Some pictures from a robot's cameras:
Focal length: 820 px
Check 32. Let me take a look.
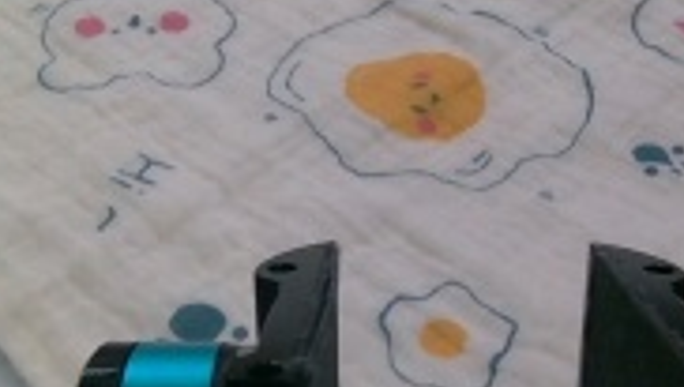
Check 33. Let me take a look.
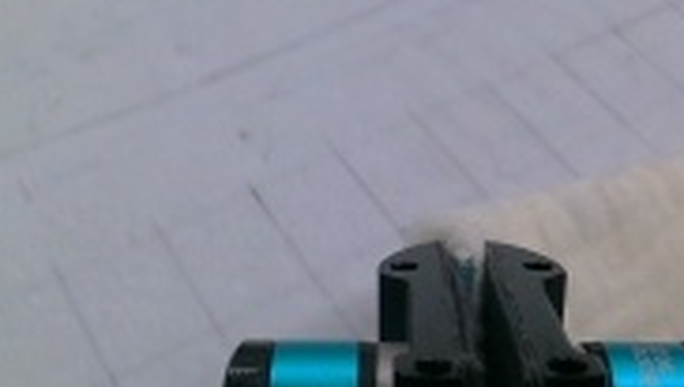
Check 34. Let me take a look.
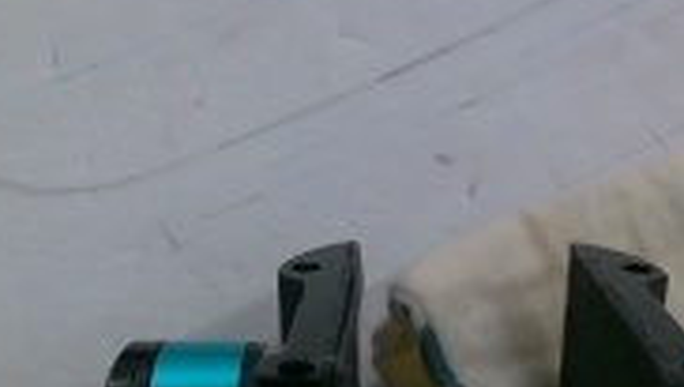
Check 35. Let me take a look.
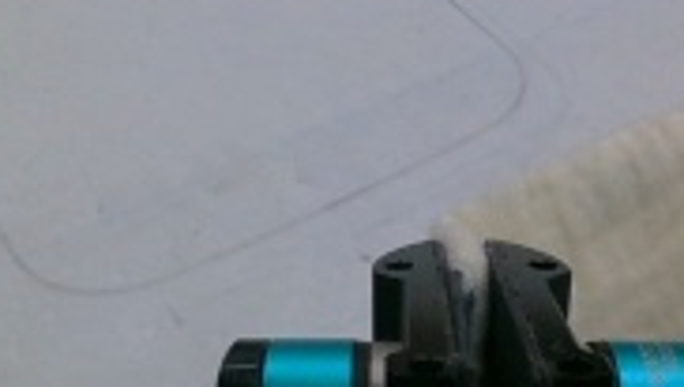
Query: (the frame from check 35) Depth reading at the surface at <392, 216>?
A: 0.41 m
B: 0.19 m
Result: B
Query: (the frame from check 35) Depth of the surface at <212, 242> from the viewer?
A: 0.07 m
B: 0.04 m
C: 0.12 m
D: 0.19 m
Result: D
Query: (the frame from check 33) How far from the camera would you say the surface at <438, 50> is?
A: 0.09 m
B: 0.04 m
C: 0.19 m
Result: C
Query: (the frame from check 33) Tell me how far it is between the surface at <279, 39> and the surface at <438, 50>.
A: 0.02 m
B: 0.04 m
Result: B
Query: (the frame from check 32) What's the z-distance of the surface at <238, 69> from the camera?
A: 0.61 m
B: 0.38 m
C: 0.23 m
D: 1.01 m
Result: C
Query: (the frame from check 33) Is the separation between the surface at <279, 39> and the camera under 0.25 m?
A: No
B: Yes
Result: B
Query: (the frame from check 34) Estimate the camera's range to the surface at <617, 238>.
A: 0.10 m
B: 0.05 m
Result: A
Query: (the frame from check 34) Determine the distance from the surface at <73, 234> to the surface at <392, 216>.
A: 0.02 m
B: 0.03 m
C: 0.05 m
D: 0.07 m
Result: C
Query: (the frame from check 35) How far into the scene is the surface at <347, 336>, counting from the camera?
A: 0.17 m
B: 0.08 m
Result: A
